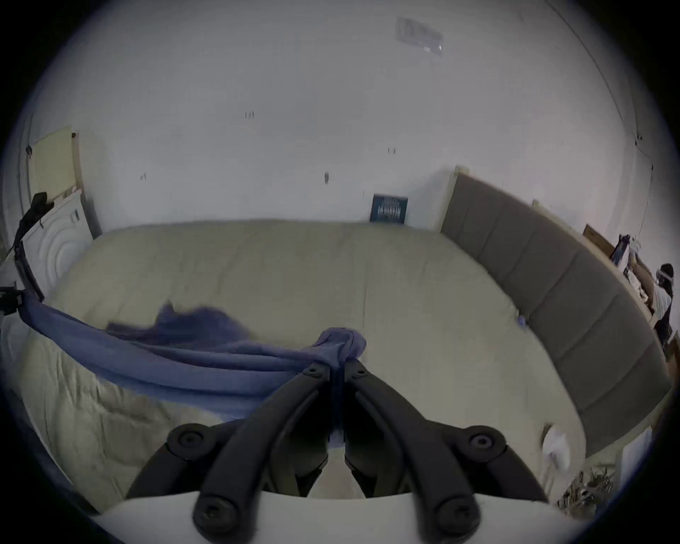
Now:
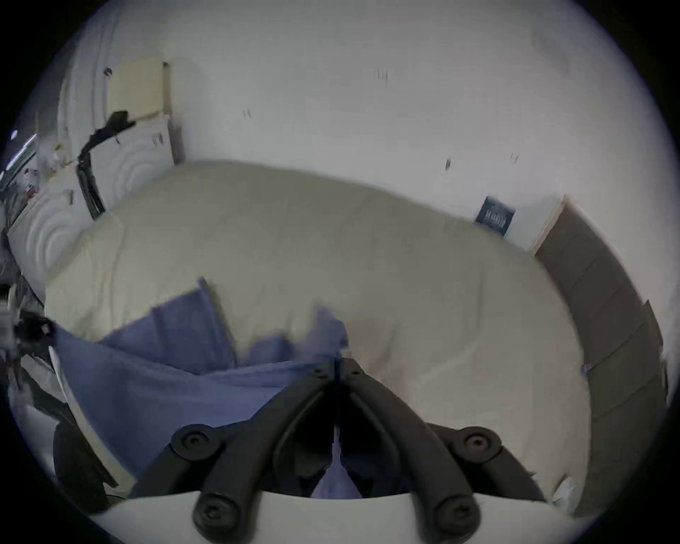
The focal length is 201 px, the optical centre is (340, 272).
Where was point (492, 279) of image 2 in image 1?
[392, 268]
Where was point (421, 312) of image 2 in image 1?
[304, 325]
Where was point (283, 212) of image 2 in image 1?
[177, 266]
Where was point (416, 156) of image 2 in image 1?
[294, 177]
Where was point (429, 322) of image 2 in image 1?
[313, 332]
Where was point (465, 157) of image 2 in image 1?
[341, 163]
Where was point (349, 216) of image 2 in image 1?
[237, 254]
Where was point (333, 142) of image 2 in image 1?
[218, 186]
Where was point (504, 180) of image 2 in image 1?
[387, 172]
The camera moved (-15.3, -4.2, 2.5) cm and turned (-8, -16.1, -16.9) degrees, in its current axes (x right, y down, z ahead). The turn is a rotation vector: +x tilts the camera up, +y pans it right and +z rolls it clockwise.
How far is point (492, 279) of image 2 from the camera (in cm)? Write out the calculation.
Same point in image 1: (392, 268)
Lens distortion: too large to triangulate
Estimated depth ≈ 53.8 cm
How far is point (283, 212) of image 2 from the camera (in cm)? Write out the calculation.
Same point in image 1: (177, 266)
Lens distortion: too large to triangulate
Estimated depth ≈ 59.7 cm
